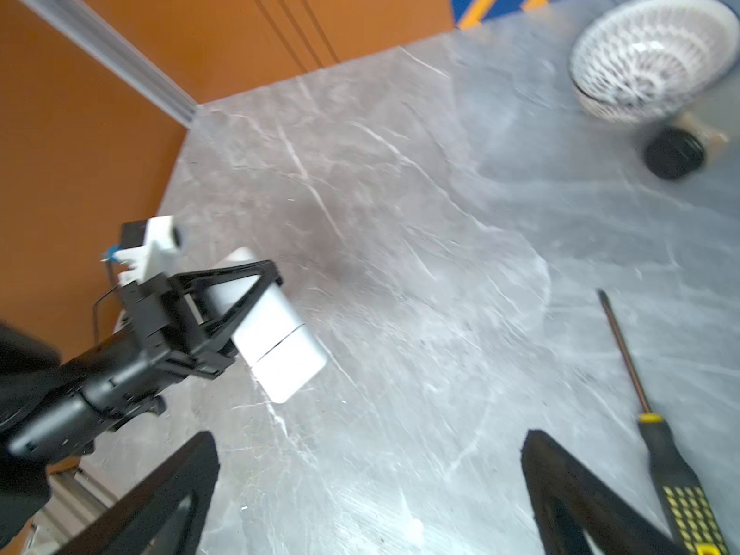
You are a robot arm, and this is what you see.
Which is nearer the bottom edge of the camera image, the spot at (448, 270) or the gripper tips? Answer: The gripper tips.
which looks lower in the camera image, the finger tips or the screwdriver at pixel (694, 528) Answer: The screwdriver at pixel (694, 528).
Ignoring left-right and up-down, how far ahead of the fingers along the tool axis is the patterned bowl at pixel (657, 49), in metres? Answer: 0.284 metres.
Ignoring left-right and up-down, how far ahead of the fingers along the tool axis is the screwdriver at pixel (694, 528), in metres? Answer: 0.046 metres.
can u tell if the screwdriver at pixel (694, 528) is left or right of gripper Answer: Right.
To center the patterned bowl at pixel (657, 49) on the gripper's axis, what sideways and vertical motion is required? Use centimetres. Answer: Right: 27.7 centimetres / up: 12.9 centimetres.
